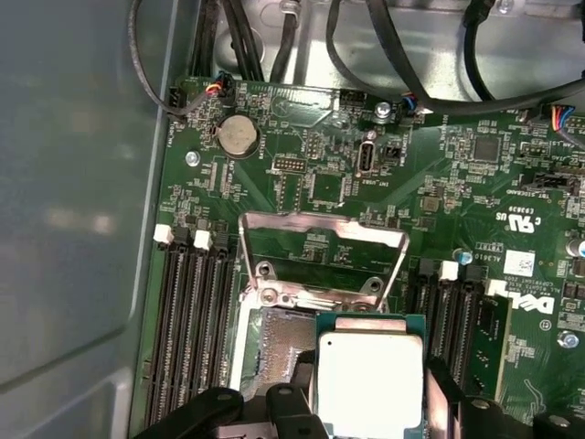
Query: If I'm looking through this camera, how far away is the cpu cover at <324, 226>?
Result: about 18.0 centimeters
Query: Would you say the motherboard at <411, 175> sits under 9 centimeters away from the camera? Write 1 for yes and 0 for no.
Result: 0
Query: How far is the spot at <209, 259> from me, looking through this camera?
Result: about 18.4 centimeters
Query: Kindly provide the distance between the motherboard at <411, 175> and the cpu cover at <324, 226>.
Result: about 5.0 centimeters
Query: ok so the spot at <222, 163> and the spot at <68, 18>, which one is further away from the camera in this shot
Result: the spot at <222, 163>
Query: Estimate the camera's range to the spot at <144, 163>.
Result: about 18.1 centimeters
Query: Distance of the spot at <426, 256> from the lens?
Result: about 17.7 centimeters
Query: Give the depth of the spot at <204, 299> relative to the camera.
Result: about 18.7 centimeters
